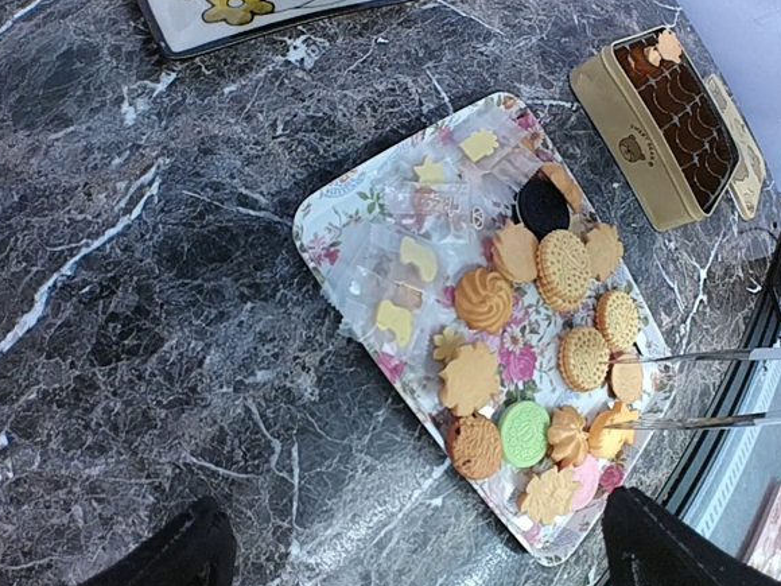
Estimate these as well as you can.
From the camera's view, which side of the gripper is the golden cookie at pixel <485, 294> on, left or right?
a) left
b) right
b
When the gold tin at pixel <653, 112> is dragged toward the photo's centre, which side of it leads, right or left?
a) left
b) right
a
